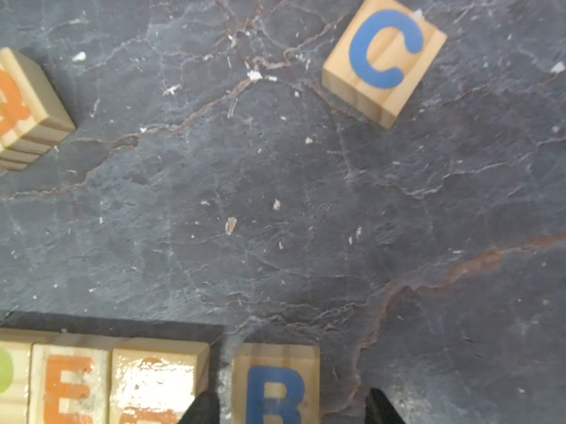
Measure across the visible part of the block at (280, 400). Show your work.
Physical size: about 2.9 cm
Opposite edges: (232, 399), (319, 401)
Size in the image = sqrt((319 - 232)^2 + (401 - 399)^2) = 87 px
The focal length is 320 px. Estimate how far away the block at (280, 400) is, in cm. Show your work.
Distance = focal length * physical size / size in the image = 320 * 2.9 / 87 = 10.7 cm
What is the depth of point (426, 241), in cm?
11.9
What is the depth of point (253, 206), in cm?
12.4
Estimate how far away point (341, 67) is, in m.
0.109
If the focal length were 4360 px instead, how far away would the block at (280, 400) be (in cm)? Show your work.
Distance = focal length * physical size / size in the image = 4360 * 2.9 / 87 = 145.3 cm
